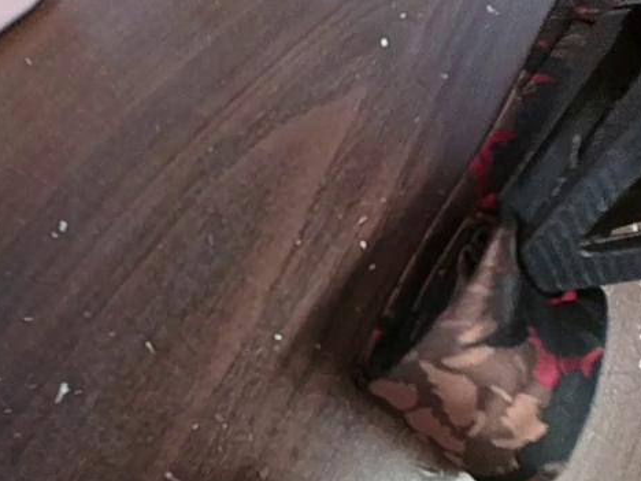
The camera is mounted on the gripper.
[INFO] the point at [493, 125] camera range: 156 millimeters
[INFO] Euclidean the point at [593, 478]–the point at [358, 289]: 97 millimeters
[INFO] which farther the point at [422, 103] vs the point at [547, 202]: the point at [422, 103]
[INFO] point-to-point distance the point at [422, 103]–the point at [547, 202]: 63 millimeters
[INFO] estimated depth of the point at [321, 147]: 142 millimeters
